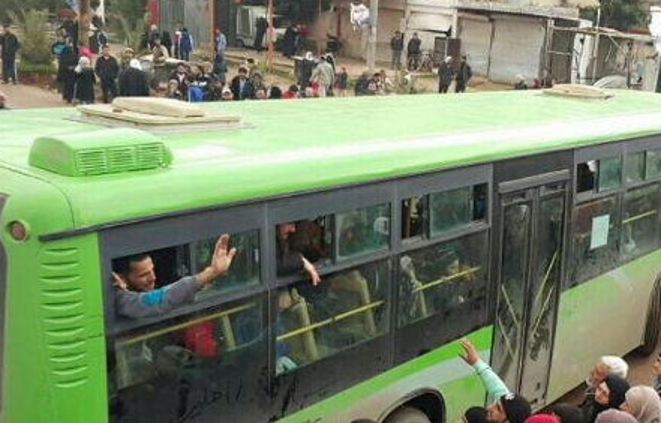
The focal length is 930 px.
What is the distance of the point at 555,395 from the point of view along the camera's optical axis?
8003 millimetres

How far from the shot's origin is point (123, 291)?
13.4ft

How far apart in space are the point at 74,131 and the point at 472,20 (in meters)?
34.2

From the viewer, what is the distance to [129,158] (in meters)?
4.34

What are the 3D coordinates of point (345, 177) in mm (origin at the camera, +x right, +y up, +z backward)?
(86, 190, -5287)

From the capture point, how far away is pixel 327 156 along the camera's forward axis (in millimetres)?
5265

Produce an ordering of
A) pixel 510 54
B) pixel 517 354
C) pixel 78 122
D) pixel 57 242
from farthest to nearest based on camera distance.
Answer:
pixel 510 54 > pixel 517 354 > pixel 78 122 > pixel 57 242

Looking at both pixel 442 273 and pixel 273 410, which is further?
pixel 442 273

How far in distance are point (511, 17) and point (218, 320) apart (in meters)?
32.9

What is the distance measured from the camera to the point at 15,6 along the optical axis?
36.3m

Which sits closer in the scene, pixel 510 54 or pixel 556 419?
pixel 556 419

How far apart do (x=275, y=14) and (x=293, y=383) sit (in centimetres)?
3586

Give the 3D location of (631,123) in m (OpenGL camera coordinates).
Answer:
(2.80, 0.82, -8.51)

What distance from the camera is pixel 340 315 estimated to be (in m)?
5.36

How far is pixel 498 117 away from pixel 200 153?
3.47 m

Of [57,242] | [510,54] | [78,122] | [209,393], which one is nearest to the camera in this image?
[57,242]

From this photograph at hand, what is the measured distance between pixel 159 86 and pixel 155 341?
2049cm

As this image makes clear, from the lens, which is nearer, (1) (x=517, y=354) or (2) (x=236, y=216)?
(2) (x=236, y=216)

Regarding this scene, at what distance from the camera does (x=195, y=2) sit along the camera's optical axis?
37.3 m

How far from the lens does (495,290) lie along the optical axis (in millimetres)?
6779

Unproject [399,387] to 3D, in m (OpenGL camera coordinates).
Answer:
(0.44, -1.13, -5.90)

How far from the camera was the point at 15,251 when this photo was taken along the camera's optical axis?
12.5ft

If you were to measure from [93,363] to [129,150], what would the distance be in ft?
3.24
